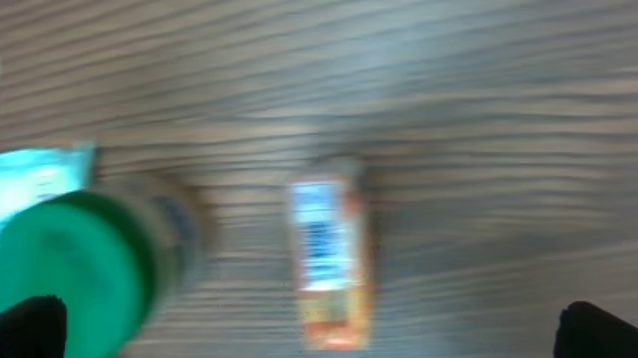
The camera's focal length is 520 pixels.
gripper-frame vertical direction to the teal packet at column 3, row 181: down
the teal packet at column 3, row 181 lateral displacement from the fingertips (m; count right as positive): -0.163
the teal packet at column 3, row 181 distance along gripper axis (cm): 16.1
